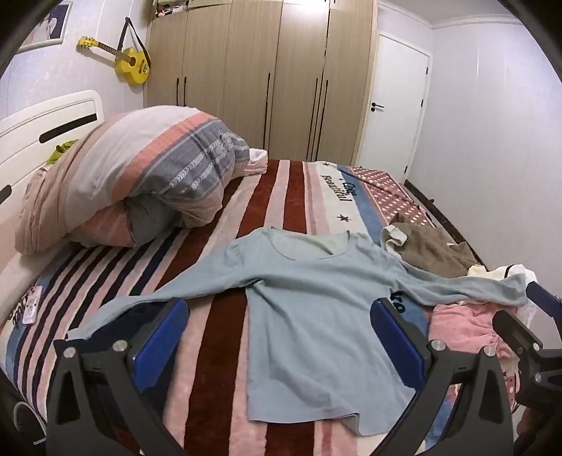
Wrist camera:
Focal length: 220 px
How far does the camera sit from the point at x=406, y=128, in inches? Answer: Looks like 84.8 in.
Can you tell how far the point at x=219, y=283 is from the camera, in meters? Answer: Roughly 0.431 m from the viewpoint.
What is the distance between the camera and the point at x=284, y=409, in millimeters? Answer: Its depth is about 254 mm.
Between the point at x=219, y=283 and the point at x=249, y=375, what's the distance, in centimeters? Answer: Roughly 20.1 cm in a straight line.
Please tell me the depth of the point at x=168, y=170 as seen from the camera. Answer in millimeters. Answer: Roughly 403 mm from the viewpoint.
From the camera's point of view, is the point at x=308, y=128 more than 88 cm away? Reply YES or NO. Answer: YES
